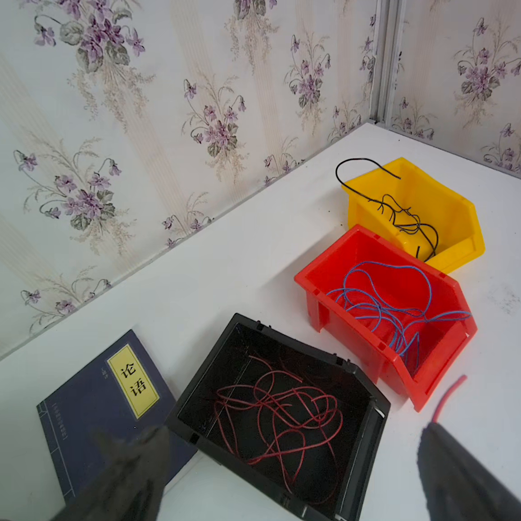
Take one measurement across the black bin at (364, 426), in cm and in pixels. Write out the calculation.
Real span ≈ 18.2 cm
Opposite edges: (204, 360), (371, 470)
Apparent span = √((371 − 204)² + (470 − 360)²) = 200 px
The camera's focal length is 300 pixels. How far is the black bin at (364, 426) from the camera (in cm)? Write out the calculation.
Distance from the camera = focal length × real span / apparent span = 300 × 18.2 / 200 = 27.3 cm
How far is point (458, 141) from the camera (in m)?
0.691
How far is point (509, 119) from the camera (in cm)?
60.0
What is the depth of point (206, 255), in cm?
50.4
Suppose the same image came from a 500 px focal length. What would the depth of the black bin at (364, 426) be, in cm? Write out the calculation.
Distance from the camera = focal length × real span / apparent span = 500 × 18.2 / 200 = 45.5 cm
